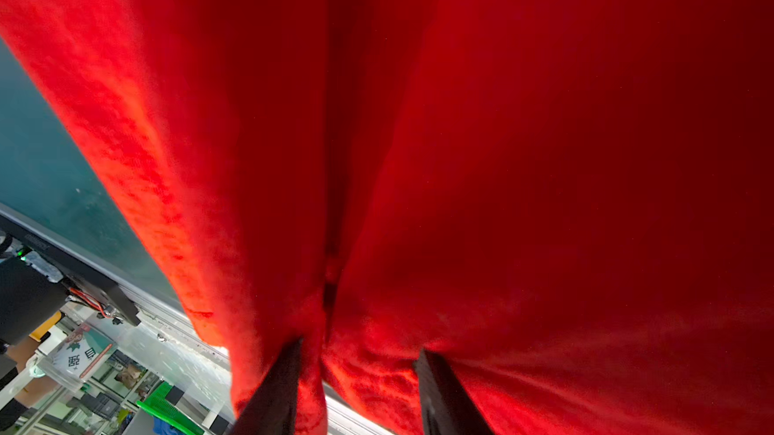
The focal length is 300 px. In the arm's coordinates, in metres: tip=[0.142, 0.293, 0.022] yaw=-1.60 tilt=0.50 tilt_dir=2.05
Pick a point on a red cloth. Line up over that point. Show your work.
Red cloth: at (523, 109)
Where the gripper would land: (361, 343)
Error right in the picture ≈ 0.023 m
Error up in the picture ≈ 0.079 m
Picture right, in the arm's axes = (cos(yaw), sin(yaw)) = (cos(-1.60), sin(-1.60)) = (-0.029, -1.000)
Picture up, in the arm's axes = (-sin(yaw), cos(yaw)) = (1.000, -0.029)
Move = error right × picture right + error up × picture up = 0.023 × (-0.029, -1.000) + 0.079 × (1.000, -0.029) = (0.078, -0.025) m
Goal = tip + move = (0.142, 0.293) + (0.078, -0.025) = (0.220, 0.268) m
Distance to move = √(0.078² + (-0.025)²) = 0.082 m
Lined up already (within 0.02 m)? 0.082 ≥ 0.02, so no
